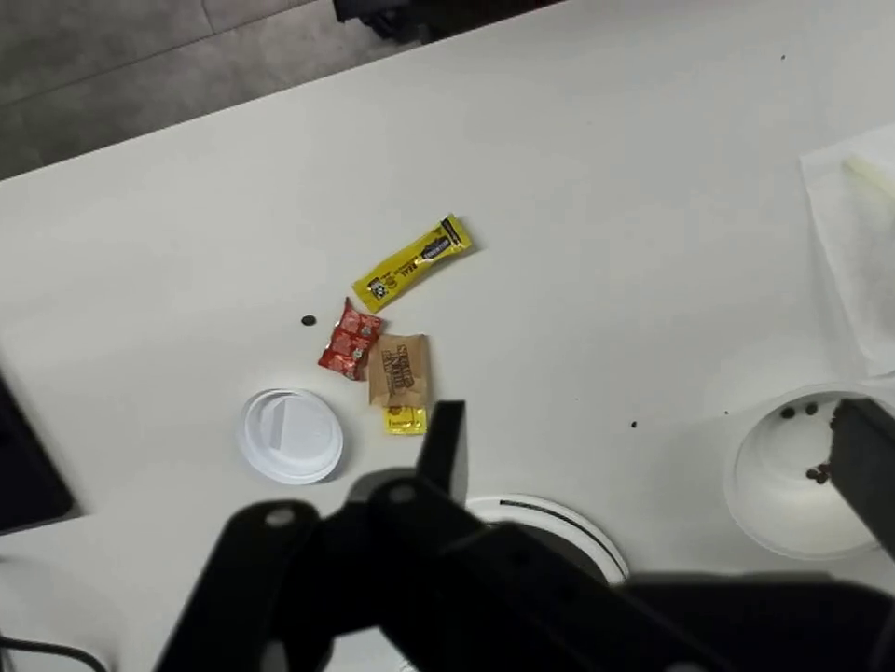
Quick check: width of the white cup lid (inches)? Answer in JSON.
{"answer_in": 3.6}

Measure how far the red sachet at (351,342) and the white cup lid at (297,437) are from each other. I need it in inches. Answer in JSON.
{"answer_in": 4.4}

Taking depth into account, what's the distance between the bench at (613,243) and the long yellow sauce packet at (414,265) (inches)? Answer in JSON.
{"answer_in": 6.1}

